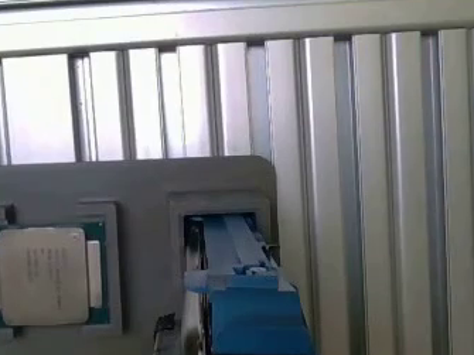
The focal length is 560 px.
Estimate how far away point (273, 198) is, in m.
0.256
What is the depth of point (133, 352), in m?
0.252
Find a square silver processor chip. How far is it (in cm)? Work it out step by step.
Position in the image: (43, 276)
Edge pixels: (41, 228), (45, 325)
Size in pixels = sqrt((45 - 41)^2 + (325 - 228)^2) = 97 px
Real size: about 4.2 cm
Distance from the camera = focal length * real size / size in pixels = 560 * 4.2 / 97 = 24.2 cm
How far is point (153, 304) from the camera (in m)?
0.252
